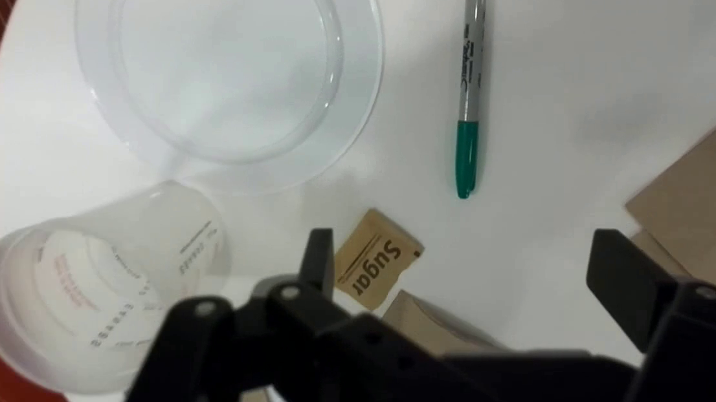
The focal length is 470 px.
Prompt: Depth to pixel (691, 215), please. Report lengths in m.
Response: 0.306 meters, roughly.

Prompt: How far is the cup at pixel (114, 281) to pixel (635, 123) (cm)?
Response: It's about 34.7 centimeters.

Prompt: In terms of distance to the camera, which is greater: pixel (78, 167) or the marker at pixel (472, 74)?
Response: Pixel (78, 167) is further away.

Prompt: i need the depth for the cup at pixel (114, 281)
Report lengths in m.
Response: 0.316 meters from the camera.

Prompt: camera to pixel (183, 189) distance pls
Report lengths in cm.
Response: The camera is 32.3 centimeters from pixel (183, 189).

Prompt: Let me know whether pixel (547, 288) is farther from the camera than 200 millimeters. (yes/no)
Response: Yes.

